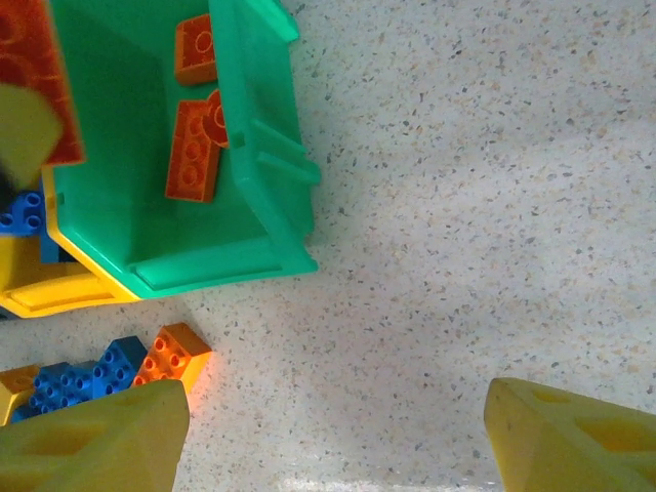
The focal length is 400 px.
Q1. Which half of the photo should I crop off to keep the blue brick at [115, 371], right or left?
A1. Right

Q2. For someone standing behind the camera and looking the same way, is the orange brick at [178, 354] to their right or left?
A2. Left

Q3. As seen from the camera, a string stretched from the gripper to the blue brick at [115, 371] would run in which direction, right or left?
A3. Left

